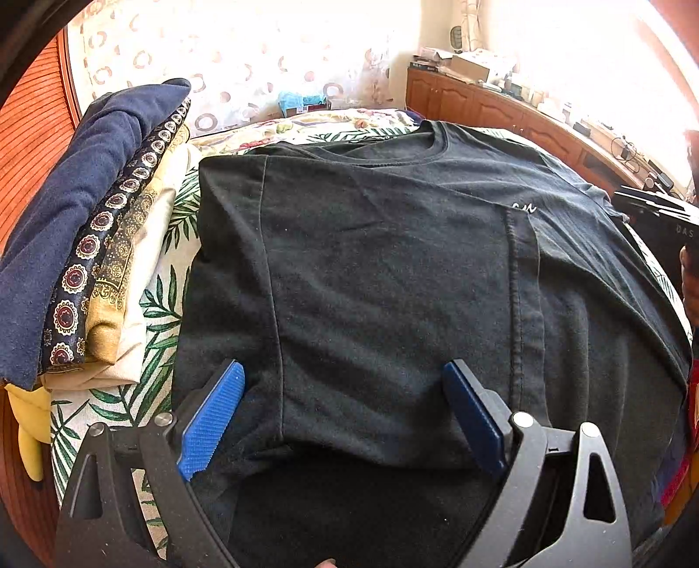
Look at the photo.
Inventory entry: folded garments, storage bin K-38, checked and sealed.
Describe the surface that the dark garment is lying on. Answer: It is lying on a white cloth with a green leaf pattern.
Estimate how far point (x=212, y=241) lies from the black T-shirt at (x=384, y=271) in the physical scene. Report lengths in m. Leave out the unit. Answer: 0.098
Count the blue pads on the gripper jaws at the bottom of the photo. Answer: Two blue pads
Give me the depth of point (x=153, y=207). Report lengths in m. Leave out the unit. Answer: 0.147
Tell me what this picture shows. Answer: A gripper with two jaws is held over a partly folded dark shirt on a patterned cloth, with a stack of folded fabrics to the left and a wooden cabinet in the background.
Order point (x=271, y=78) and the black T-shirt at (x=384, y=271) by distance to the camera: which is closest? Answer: black T-shirt at (x=384, y=271)
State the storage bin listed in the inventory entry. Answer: K-38
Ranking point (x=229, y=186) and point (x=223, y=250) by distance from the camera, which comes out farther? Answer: point (x=229, y=186)
